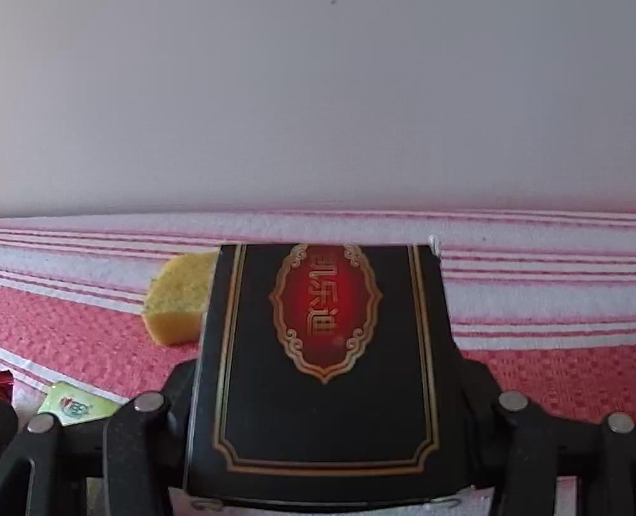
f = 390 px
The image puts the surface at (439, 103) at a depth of 21 cm.
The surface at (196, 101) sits 24 cm from the camera.
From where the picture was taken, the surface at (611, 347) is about 15 cm away.
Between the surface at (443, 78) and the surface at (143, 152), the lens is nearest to the surface at (443, 78).
